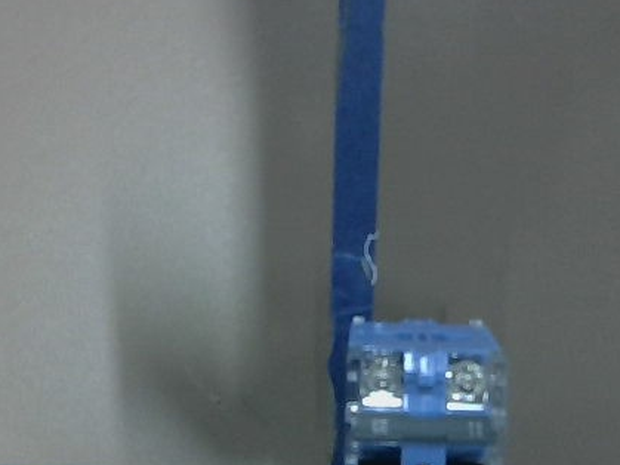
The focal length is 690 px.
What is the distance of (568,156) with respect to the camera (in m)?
0.154

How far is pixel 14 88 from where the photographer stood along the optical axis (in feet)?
0.516

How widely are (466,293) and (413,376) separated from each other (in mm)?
31

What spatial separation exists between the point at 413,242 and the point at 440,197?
12 mm

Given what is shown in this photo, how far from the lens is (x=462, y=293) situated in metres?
0.158

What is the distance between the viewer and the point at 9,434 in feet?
0.546

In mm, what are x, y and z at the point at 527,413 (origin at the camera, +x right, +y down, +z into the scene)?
(53, 44, 161)

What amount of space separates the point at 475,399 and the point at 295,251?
53 millimetres

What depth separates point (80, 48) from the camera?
0.511ft

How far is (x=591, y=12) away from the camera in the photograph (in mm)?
150

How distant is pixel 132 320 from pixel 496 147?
9.3 cm

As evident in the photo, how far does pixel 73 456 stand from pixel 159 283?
0.048 m

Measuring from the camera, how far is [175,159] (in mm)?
158

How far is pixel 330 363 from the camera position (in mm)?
161

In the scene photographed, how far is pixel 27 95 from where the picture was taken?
15.7 cm

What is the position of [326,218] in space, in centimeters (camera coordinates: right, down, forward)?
(0.4, -0.3, 15.8)

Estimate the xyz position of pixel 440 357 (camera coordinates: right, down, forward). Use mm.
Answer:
(26, 25, 136)

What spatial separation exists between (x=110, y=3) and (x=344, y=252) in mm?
74
